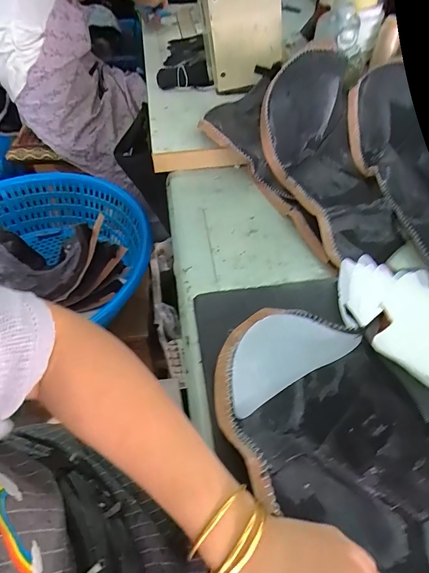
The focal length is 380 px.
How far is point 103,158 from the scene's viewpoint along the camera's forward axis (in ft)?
3.75

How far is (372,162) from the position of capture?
2.214ft

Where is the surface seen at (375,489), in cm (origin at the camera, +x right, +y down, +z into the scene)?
(13.7, 17.3, 31.6)

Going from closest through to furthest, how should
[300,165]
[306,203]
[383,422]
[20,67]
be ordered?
[383,422] → [306,203] → [300,165] → [20,67]

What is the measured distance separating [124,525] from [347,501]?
0.22 meters

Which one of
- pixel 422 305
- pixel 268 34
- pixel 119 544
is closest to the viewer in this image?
pixel 119 544

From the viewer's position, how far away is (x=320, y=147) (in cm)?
65.9

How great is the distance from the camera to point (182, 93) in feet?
2.77

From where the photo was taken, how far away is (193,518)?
0.758ft

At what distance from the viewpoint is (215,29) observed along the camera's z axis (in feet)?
2.34

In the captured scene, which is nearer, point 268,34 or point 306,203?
point 306,203

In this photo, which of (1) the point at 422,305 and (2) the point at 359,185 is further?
(2) the point at 359,185

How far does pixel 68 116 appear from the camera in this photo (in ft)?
3.61

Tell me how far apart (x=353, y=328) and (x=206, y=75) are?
69.4cm

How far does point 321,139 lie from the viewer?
65.8 cm

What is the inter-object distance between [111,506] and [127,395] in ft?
0.71

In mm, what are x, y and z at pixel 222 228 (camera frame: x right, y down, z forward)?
(13, -90, 591)

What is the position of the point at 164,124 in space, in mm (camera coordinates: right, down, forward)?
(-95, -309, 730)

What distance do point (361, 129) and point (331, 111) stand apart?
0.08 metres

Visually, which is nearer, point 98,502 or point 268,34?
point 98,502

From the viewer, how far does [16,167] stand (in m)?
1.57

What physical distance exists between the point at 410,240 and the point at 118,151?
561 mm

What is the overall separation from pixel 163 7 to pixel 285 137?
0.76 metres
